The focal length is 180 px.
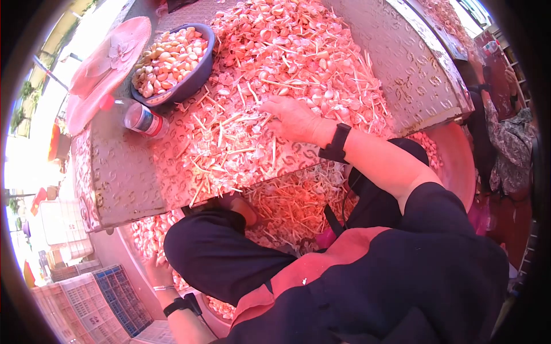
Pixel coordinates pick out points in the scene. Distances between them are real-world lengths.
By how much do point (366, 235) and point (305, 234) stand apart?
47.6cm

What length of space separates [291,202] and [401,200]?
45.9cm

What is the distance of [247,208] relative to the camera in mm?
692

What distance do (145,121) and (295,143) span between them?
0.36 m

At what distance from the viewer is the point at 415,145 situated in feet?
0.90

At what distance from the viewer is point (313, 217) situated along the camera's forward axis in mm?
657

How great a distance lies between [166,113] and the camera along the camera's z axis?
433 mm

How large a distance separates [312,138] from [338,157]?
58 mm

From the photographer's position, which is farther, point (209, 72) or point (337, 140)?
point (209, 72)

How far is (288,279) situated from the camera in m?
0.28

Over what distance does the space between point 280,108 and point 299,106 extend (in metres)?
0.04

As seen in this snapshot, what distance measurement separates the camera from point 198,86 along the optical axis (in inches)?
15.65

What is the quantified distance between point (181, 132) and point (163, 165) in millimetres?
102

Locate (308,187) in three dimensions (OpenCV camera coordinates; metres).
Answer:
(0.127, 0.031, 0.647)

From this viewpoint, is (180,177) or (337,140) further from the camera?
(180,177)

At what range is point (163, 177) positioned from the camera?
41.2 cm

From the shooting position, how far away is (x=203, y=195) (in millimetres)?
400

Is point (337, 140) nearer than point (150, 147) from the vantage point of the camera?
Yes

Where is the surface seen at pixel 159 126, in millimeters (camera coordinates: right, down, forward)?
(-295, -134, 370)

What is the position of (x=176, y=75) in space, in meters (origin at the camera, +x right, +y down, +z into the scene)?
(-0.228, -0.241, 0.314)

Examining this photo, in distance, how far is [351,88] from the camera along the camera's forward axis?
1.162 feet
